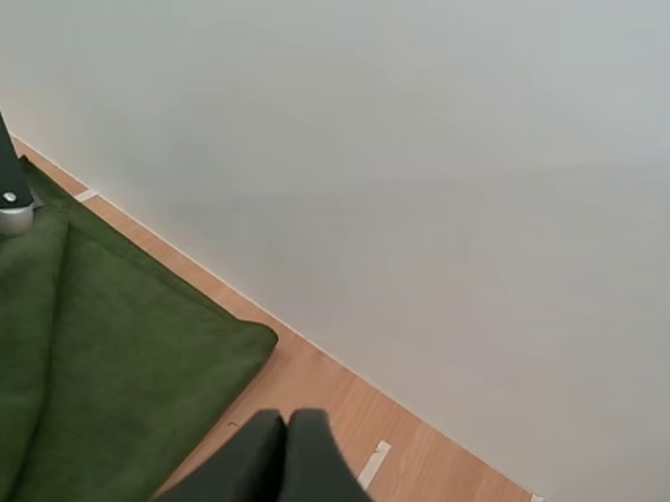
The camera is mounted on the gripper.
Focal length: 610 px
I need the actual distance from the spot at pixel (116, 430) to the spot at pixel (267, 340), not the on-screen one.
About 7.2 inches.
What's the distance to the spot at pixel (11, 472) from the camera position?
About 18.0 inches from the camera.
From the viewpoint of this shot, is the spot at pixel (370, 325) under 40 inches away? Return a boolean.
True
between the spot at pixel (116, 430) and the spot at pixel (267, 340) which is further from camera
The spot at pixel (267, 340) is more distant.
Of the spot at pixel (345, 30) and the spot at pixel (233, 224), which one is farther from the camera?
The spot at pixel (233, 224) is further.
